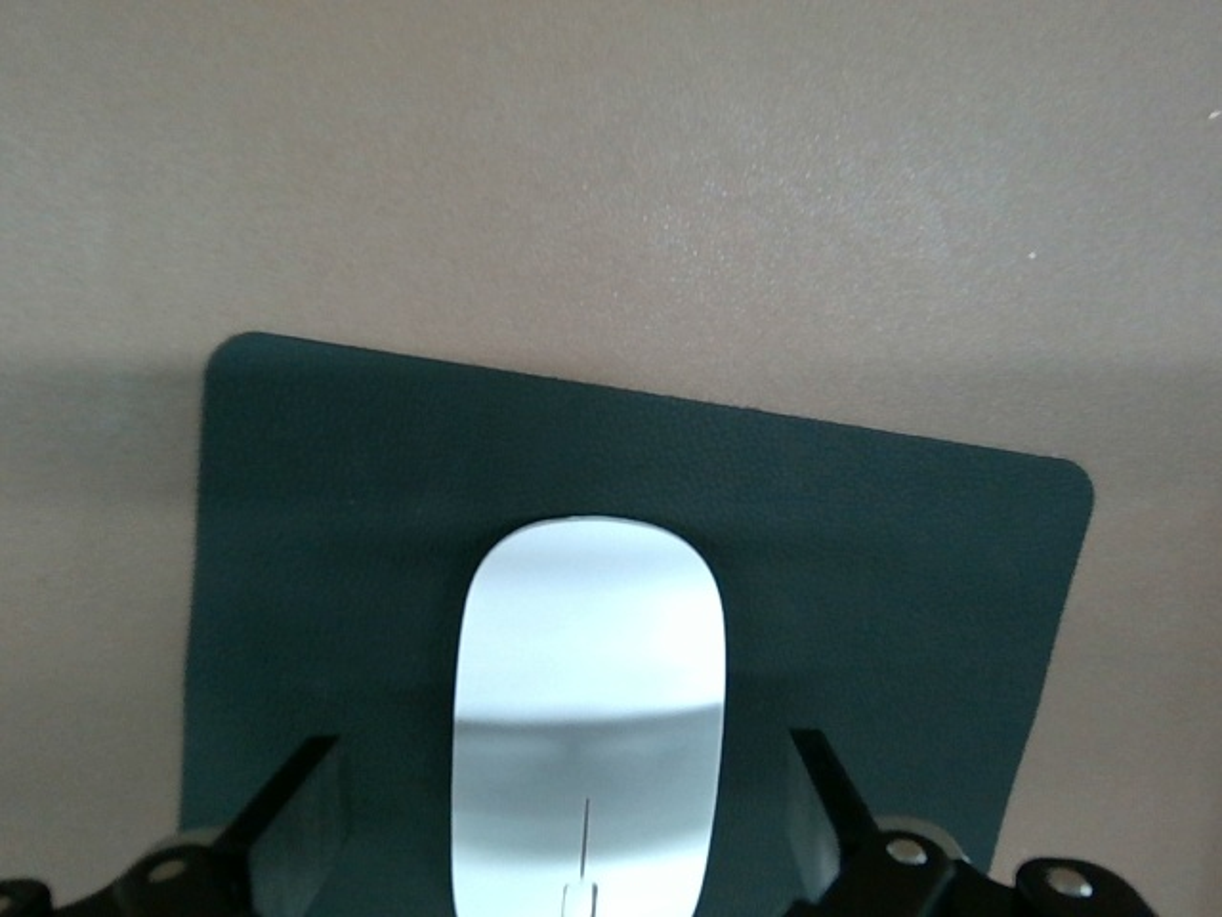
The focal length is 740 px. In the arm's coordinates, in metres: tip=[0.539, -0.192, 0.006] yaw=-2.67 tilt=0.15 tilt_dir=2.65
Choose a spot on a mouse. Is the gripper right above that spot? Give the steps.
Mouse: pixel (590, 715)
Where the gripper would land: (570, 736)
Offset right in the picture ≈ 0.005 m
Offset up in the picture ≈ 0.005 m
Picture right, in the arm's axes = (cos(yaw), sin(yaw)) = (cos(-2.67), sin(-2.67)) = (-0.891, -0.454)
Picture up, in the arm's axes = (-sin(yaw), cos(yaw)) = (0.454, -0.891)
Move = offset right · picture right + offset up · picture up = 0.005 · (-0.891, -0.454) + 0.005 · (0.454, -0.891) = (-0.002, -0.007) m
New position = tip + move = (0.539, -0.192) + (-0.002, -0.007) = (0.537, -0.199) m
Length of the move = √((-0.002)² + (-0.007)²) = 0.007 m
Lined up (within 0.02 m)? 0.007 < 0.02, so yes
